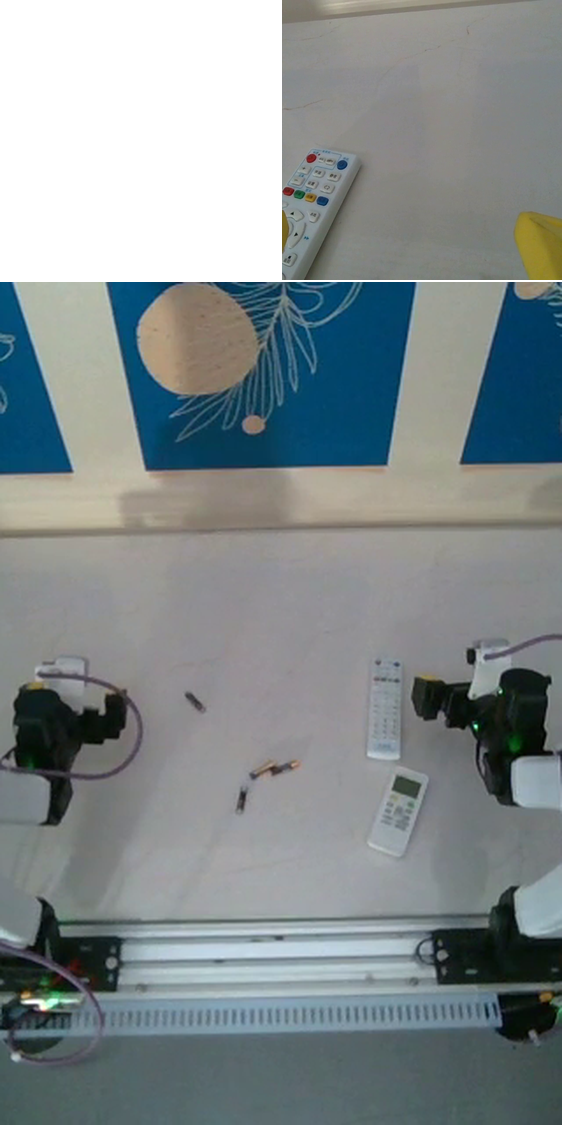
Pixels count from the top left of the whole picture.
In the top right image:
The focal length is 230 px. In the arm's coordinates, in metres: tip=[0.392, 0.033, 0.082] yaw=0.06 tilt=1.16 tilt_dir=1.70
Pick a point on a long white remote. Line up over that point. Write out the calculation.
Long white remote: pixel (320, 195)
Spot straight below the gripper: (416, 260)
Error right in the image ≈ -0.069 m
Error up in the image ≈ 0.041 m
Image right, in the arm's axes = (cos(yaw), sin(yaw)) = (cos(0.06), sin(0.06)) = (0.998, 0.060)
Image up, in the arm's axes = (-sin(yaw), cos(yaw)) = (-0.060, 0.998)
Move = error right * image right + error up * image up = -0.069 * (0.998, 0.060) + 0.041 * (-0.060, 0.998) = (-0.071, 0.037) m
Target = tip + move = (0.392, 0.033) + (-0.071, 0.037) = (0.321, 0.070) m
Distance to move = sqrt((-0.071)^2 + 0.037^2) = 0.080 m
Lined up to begin with (within 0.02 m)? 0.080 >= 0.02, so no
